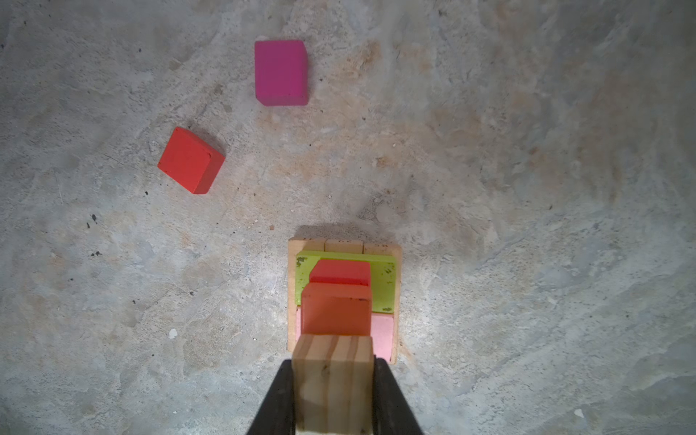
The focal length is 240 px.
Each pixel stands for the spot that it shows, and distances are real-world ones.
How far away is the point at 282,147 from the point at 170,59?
9.6cm

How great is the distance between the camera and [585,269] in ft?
0.519

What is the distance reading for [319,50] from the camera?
0.516ft

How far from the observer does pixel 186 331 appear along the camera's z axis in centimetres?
19.5

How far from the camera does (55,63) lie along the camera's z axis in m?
0.177

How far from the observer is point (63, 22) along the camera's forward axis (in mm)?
172

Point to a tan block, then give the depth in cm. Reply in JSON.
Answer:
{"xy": [333, 380], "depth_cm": 8.4}

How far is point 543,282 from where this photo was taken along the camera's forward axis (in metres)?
0.162

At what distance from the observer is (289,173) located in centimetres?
17.0

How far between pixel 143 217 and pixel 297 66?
0.504 feet

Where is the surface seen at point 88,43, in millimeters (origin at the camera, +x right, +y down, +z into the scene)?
(-174, -127, 172)

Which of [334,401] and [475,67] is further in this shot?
[475,67]

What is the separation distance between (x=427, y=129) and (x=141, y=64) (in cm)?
20.1

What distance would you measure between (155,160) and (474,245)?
233mm

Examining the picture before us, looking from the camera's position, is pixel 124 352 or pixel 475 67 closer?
pixel 475 67

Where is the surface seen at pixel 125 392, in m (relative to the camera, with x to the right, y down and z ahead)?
(-0.181, 0.126, 0.209)

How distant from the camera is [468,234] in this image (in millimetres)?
163

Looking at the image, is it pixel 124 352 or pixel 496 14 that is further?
pixel 124 352
